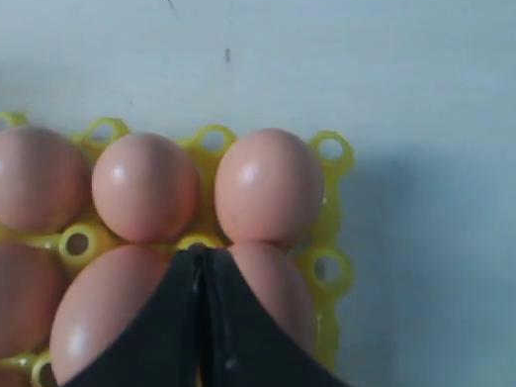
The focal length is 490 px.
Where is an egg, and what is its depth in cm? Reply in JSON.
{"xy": [33, 175], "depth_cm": 18.8}
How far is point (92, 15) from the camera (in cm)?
28.2
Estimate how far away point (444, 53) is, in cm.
24.6
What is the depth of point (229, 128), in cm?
24.9
